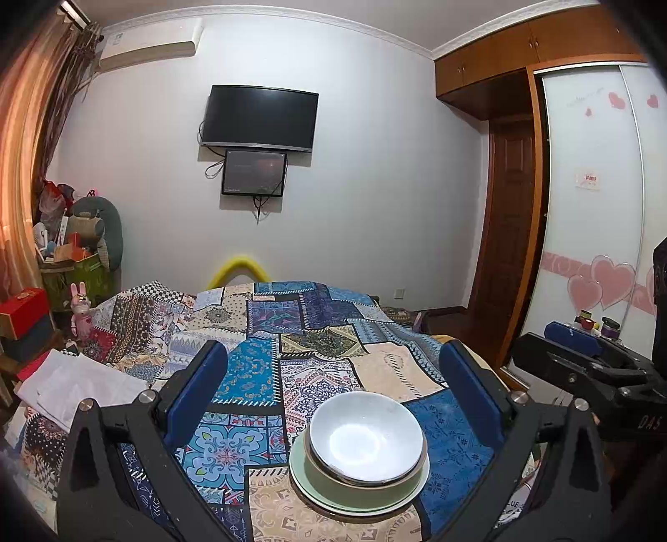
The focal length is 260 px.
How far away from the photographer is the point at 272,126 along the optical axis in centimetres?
143.1

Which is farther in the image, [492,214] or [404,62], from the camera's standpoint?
[492,214]

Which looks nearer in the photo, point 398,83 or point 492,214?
point 398,83

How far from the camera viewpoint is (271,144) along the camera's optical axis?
1459mm

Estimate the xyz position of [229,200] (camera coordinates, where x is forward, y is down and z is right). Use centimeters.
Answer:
(153.4, -45.2, -68.4)

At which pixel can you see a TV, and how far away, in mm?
(259, 118), 1386 mm

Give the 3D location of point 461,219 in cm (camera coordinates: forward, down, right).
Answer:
(219.5, -48.0, 121.0)

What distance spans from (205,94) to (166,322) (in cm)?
147.6

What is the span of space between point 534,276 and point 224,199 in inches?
77.96

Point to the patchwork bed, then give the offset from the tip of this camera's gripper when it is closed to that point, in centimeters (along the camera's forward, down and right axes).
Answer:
(250,363), offset (41.6, 18.4, -19.4)

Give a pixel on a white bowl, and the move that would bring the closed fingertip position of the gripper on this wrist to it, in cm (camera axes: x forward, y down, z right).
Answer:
(366, 440), offset (16.8, 20.4, 4.5)

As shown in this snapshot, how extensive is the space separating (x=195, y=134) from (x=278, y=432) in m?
1.73

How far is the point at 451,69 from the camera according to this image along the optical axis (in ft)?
4.97

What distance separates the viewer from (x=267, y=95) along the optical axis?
1.35m

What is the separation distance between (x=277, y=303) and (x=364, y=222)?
112.8 centimetres

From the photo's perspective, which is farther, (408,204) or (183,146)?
(408,204)

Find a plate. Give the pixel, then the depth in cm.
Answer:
(304,486), 23.0 cm

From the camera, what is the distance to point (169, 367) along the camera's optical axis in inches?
21.80

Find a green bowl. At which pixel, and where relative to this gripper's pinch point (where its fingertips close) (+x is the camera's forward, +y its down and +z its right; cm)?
[334,480], offset (7.7, 19.3, 0.0)

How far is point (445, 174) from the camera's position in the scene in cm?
201.9

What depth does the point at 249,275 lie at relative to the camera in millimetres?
1673

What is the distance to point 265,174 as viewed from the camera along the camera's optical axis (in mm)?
1496
